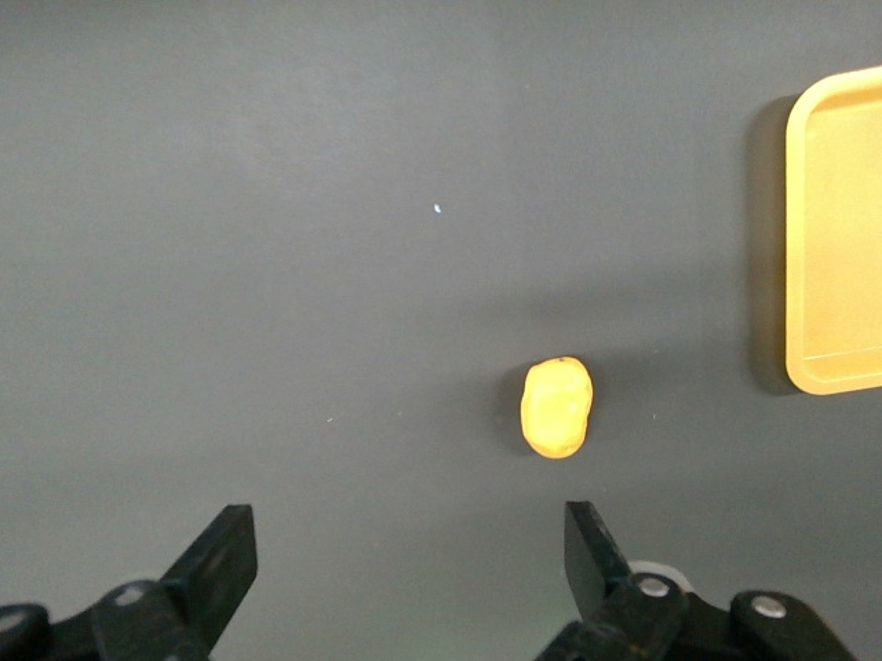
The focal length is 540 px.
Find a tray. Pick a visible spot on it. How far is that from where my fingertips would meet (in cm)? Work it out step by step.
Where the fingertips would meet: at (411, 538), depth ~ 16.4 cm
Tray: at (834, 127), depth ~ 42.2 cm
Forward = object depth - fingertip depth = 42.2 - 16.4 = 25.8 cm
Right of the fingertips ~ 32.1 cm
Down from the fingertips ~ -22.9 cm
Distance = sqrt(forward**2 + right**2 + down**2) = sqrt(25.8**2 + 32.1**2 + (-22.9)**2) = 47.1 cm
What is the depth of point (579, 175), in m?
0.437
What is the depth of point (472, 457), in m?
0.514
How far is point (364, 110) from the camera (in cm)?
42.1
